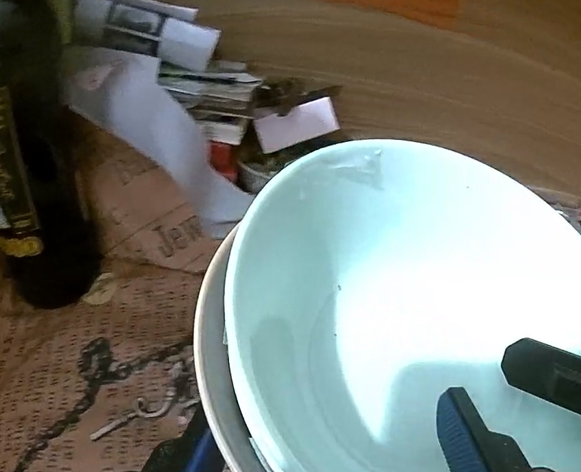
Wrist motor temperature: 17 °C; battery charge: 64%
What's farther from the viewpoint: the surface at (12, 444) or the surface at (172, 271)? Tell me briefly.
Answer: The surface at (172, 271) is farther.
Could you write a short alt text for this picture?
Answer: Close-up of a shiny pale bowl on a brown patterned surface, with papers and clutter behind it.
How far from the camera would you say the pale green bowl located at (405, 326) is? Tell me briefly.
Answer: It's about 15.3 cm away.
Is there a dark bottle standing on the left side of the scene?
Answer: Yes, a dark bottle stands at the left.
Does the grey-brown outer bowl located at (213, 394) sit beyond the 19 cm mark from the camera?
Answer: no
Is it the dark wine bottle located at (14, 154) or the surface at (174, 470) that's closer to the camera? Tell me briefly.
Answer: The surface at (174, 470) is closest.
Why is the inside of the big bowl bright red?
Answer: It isn't red; the inside of the bowl is a pale, minty green.
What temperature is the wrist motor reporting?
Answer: 17 °C
